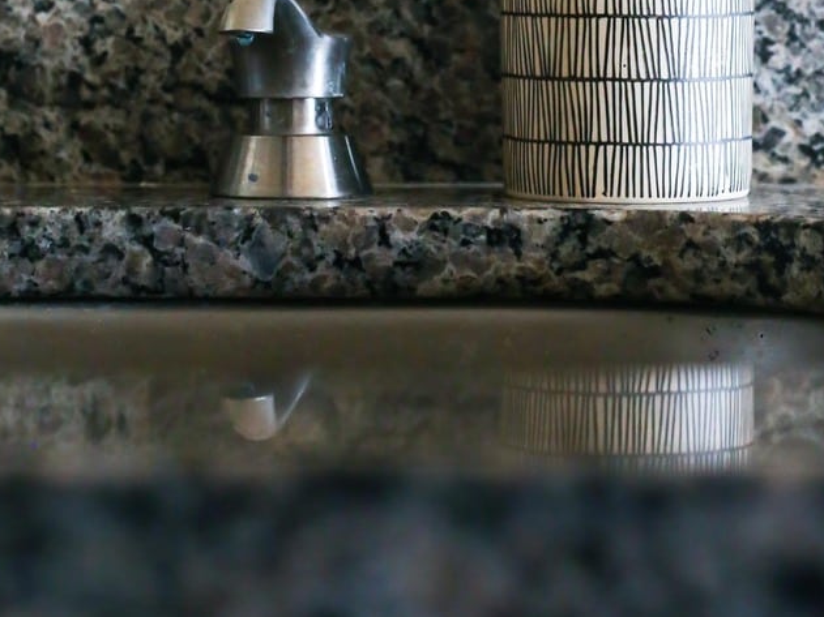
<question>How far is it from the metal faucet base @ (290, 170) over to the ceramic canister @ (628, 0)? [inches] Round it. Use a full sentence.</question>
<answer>Measured in 3D, the distance from the metal faucet base @ (290, 170) to the ceramic canister @ (628, 0) is 6 inches.</answer>
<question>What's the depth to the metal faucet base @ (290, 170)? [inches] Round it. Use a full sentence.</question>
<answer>The range from the camera to the metal faucet base @ (290, 170) is 44 inches.</answer>
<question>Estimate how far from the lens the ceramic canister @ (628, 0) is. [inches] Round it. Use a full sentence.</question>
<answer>The camera's distance to the ceramic canister @ (628, 0) comes out to 43 inches.</answer>
